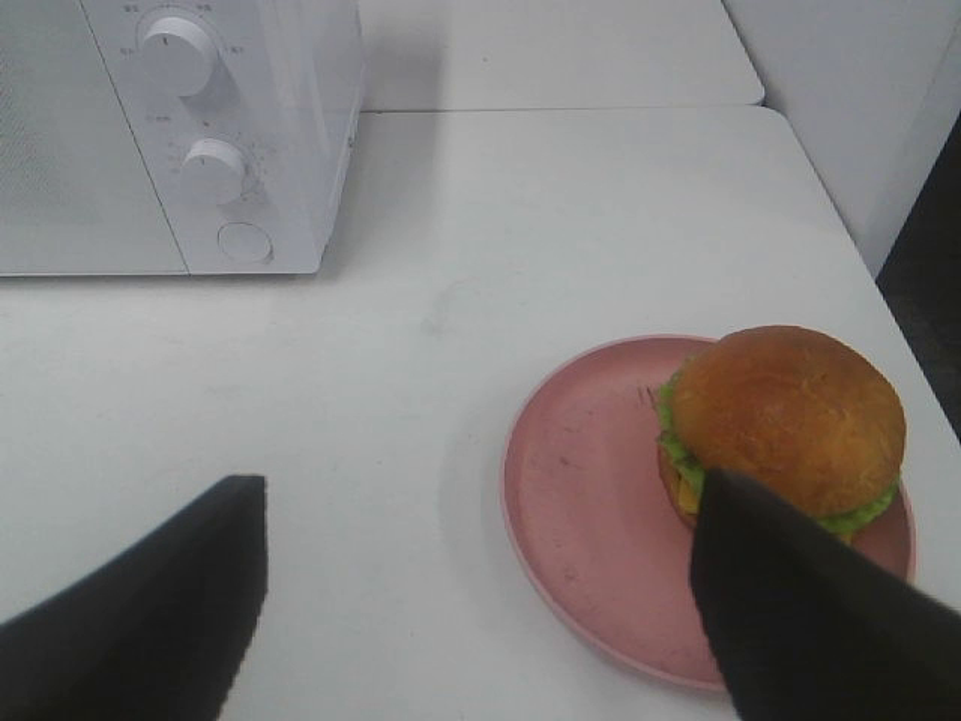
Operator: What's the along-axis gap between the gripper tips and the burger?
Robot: 18.9 centimeters
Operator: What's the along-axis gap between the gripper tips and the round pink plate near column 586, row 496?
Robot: 25.3 centimeters
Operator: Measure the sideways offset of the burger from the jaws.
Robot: right by 13.6 centimeters
